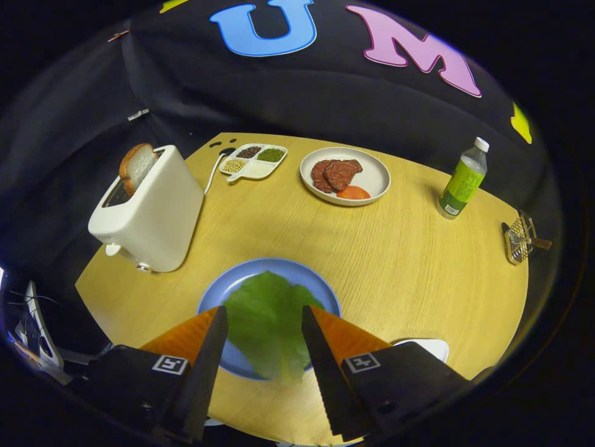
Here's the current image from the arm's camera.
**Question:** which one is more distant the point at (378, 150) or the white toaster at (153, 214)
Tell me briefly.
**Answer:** Probably the point at (378, 150).

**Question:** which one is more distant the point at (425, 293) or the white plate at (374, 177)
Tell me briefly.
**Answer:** Probably the white plate at (374, 177).

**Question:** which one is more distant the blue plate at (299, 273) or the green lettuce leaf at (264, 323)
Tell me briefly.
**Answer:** Probably the blue plate.

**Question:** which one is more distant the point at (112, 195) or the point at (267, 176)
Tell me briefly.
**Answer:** Probably the point at (267, 176).

